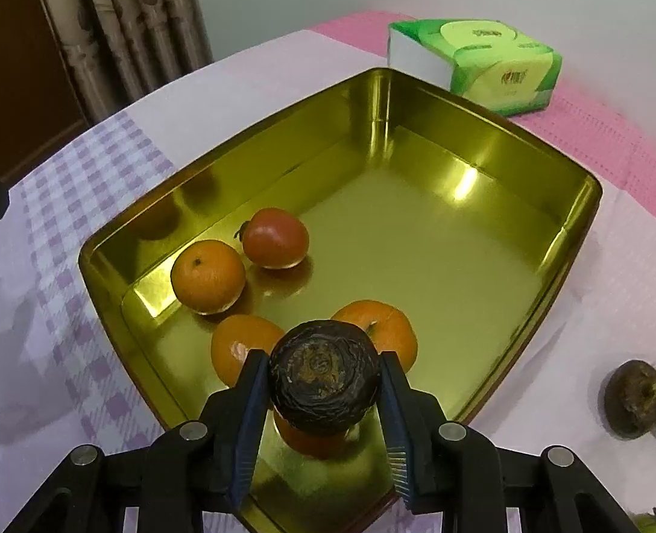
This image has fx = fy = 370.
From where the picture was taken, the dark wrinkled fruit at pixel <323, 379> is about 11 cm away.
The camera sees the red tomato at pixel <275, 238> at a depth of 18 cm.
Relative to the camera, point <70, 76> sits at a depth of 73 cm.
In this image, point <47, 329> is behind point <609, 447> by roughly 5 cm.
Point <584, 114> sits 29 cm from the camera.
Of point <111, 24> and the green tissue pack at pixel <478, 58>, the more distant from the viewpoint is point <111, 24>.
